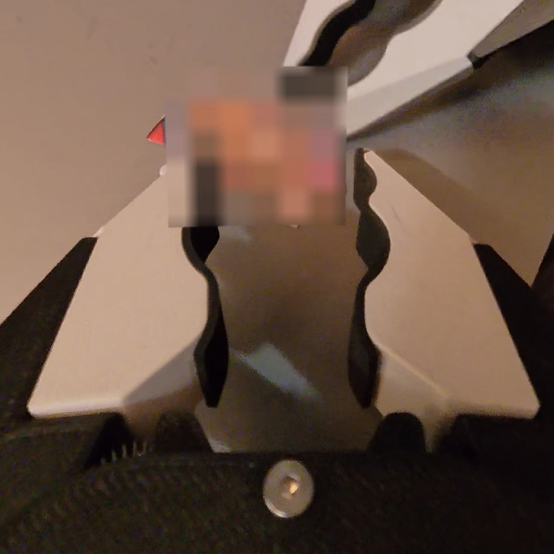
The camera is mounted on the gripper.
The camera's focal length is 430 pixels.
The distance from the camera to the spot at pixel (409, 366) comes out to 0.07 metres.
The distance from the camera to the spot at pixel (459, 93) comes out to 0.19 metres.
The distance from the camera to the spot at pixel (52, 170) comes out to 0.15 metres.
The distance from the camera to the spot at pixel (237, 342) comes out to 0.16 metres.
